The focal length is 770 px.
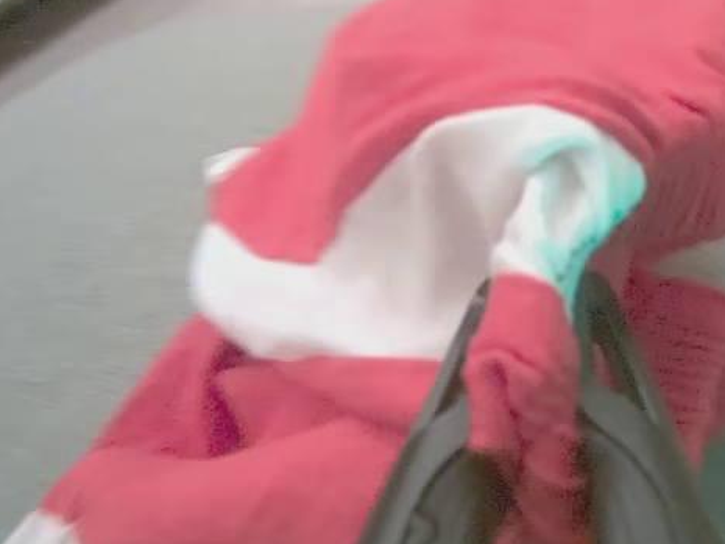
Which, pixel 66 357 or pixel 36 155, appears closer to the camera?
pixel 66 357

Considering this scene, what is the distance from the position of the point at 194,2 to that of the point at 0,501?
1855mm

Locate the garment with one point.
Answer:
(502, 83)

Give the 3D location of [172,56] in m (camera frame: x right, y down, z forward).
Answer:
(-0.117, -0.135, 0.510)

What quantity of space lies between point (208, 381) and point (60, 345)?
0.149 metres

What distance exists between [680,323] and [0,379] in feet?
0.835

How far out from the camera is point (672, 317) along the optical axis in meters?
0.139

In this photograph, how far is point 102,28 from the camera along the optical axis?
2.032 metres

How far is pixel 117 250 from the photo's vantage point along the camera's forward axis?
33.9 centimetres

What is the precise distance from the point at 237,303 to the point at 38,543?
0.052 metres

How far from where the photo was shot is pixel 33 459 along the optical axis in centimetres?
26.8

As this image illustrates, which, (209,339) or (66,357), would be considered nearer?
(209,339)

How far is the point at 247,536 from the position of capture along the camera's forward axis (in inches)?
4.80

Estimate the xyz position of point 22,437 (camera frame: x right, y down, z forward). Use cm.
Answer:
(-10.8, 5.3, 27.9)

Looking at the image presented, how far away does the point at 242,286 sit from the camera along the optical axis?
0.164 m

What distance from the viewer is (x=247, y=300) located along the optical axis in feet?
0.527

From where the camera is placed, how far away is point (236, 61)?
0.462m

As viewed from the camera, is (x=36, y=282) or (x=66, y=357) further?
(x=36, y=282)
